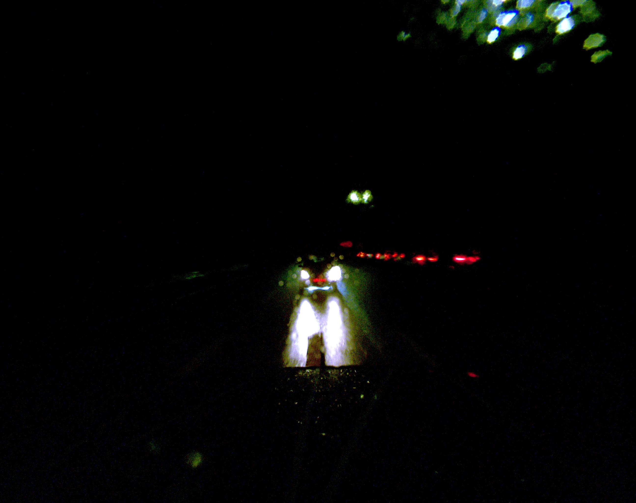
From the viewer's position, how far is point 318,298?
9.07 metres

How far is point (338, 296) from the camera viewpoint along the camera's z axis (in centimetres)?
845

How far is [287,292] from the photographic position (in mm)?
9663

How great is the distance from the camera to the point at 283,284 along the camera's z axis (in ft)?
39.9

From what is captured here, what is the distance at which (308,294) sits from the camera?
8.75 metres

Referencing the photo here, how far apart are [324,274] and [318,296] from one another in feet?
2.95

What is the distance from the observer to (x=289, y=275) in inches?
658

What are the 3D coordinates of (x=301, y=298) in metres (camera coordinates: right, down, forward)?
(-0.64, 1.62, 8.08)

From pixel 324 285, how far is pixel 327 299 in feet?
3.61

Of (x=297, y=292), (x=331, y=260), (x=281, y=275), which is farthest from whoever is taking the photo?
(x=281, y=275)

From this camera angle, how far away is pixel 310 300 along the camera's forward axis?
8.77 meters

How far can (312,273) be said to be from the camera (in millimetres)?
8879

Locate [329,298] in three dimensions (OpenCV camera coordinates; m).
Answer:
(0.41, 1.71, 8.66)

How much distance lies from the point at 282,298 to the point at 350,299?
8.13ft

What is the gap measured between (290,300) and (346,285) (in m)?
3.75

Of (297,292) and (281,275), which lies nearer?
(297,292)

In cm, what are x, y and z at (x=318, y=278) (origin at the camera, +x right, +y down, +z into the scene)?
(-4, 102, 929)

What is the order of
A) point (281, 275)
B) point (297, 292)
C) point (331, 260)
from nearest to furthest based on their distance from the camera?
point (297, 292) < point (331, 260) < point (281, 275)

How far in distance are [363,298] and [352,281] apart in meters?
4.53

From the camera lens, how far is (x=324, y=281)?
8850 mm

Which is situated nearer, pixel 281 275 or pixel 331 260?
pixel 331 260

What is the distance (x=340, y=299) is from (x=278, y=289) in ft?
12.9
